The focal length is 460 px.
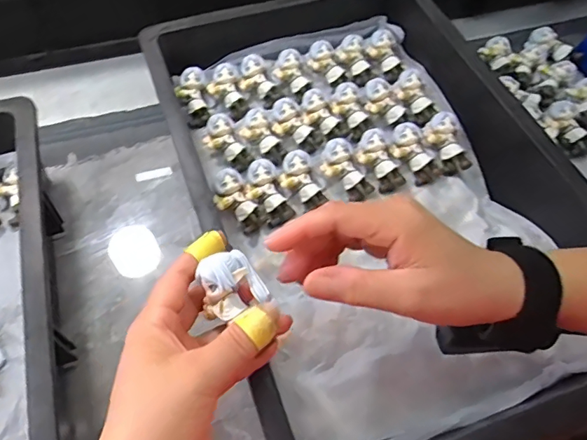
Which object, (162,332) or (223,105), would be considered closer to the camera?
(162,332)

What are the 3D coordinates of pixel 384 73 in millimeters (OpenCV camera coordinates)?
(101, -166, 531)

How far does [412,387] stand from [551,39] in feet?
1.415

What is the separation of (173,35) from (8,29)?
19.6 centimetres

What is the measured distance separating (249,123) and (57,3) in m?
0.254

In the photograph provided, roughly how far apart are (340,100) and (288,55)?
79 mm

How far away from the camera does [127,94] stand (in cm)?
53.0

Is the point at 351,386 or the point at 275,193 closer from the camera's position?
the point at 351,386

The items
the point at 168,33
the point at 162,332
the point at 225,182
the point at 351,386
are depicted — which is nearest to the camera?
the point at 162,332

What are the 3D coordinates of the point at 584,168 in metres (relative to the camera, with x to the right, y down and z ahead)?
(0.295, -0.054, 0.506)

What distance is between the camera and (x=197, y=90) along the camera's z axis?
477 mm

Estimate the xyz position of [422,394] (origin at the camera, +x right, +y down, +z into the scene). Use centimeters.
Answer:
(9.1, 12.6, 35.4)

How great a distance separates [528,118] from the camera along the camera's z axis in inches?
16.62

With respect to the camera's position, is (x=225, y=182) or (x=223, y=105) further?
(x=223, y=105)

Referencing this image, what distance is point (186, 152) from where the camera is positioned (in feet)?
1.253

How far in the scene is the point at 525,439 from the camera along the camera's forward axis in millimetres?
299

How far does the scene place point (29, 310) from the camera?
30.5 centimetres

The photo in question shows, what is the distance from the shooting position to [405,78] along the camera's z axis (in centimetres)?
49.8

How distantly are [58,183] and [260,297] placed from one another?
31.0 centimetres

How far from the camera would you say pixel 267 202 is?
427mm

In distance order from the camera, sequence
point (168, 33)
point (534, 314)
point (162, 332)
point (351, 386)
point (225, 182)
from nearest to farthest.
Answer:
point (162, 332), point (534, 314), point (351, 386), point (225, 182), point (168, 33)

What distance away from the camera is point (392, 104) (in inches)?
19.08

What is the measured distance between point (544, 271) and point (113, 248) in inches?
13.88
